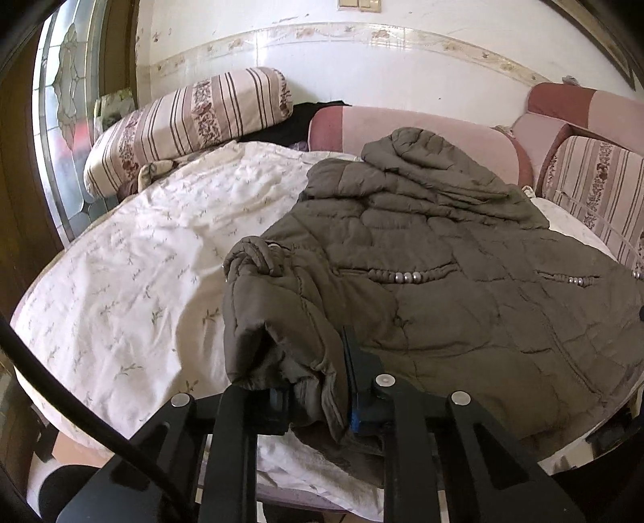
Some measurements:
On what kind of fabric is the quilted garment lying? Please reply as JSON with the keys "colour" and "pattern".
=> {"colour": "white", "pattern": "small floral sprigs"}
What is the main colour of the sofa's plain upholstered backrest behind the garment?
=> Pink
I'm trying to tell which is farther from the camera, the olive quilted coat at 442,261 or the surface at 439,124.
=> The surface at 439,124.
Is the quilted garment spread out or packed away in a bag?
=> Spread out
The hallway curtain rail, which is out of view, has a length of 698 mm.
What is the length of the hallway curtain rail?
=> 698 mm
